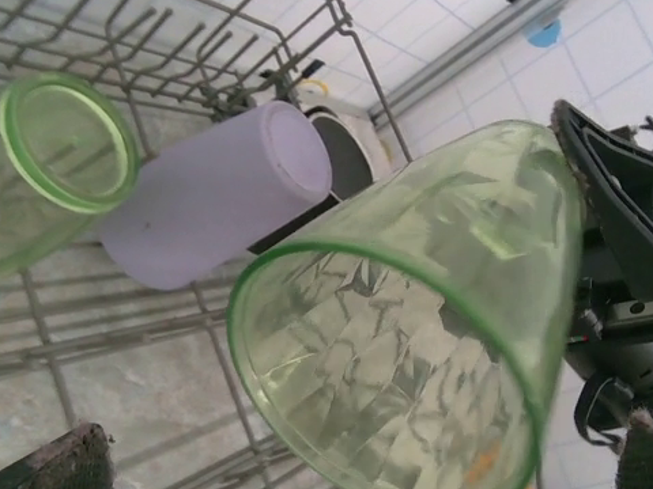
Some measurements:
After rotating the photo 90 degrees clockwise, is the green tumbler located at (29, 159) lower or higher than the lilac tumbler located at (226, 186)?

higher

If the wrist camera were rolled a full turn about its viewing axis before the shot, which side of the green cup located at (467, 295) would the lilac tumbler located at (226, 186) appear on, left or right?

left

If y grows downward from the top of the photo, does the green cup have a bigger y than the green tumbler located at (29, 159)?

yes

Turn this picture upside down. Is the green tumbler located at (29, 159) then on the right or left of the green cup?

right

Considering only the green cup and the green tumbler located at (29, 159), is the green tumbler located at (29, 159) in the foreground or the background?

the background

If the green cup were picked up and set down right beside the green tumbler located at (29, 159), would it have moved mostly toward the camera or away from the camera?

away from the camera

